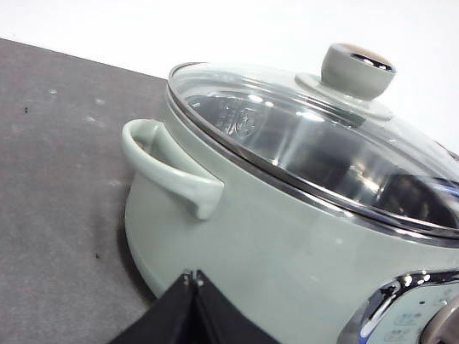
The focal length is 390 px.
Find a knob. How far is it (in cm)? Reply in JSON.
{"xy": [353, 71], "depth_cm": 24.0}
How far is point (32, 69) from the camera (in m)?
0.585
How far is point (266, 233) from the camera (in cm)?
19.5
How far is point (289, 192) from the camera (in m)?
0.183
